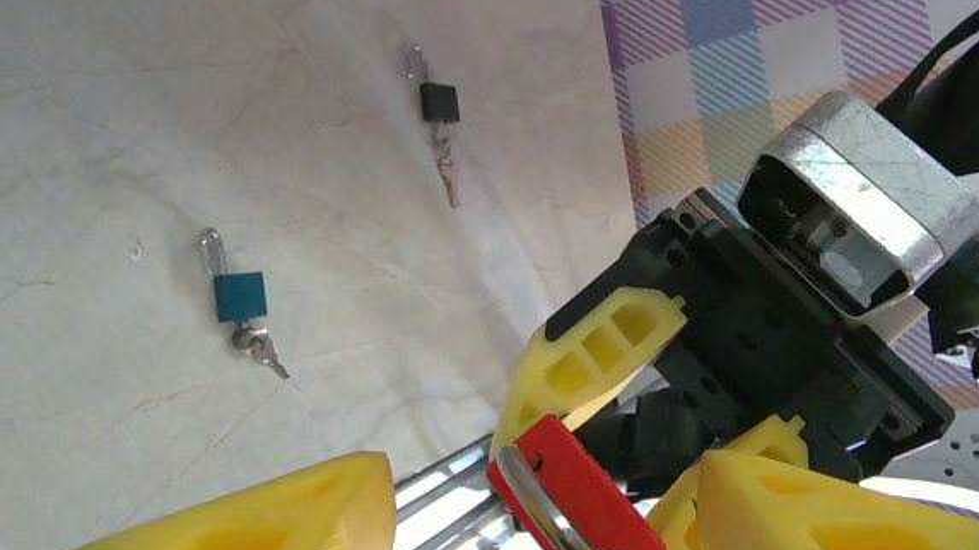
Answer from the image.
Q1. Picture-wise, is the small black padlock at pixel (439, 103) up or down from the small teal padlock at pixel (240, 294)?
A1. up

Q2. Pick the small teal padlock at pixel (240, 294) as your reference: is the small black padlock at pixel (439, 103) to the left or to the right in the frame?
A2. right

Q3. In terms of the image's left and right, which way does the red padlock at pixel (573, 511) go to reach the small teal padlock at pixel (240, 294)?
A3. left

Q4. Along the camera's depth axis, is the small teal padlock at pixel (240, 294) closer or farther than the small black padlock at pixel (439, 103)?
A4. closer

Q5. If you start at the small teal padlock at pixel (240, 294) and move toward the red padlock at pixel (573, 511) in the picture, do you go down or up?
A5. down

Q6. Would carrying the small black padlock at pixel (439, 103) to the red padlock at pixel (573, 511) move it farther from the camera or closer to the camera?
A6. closer

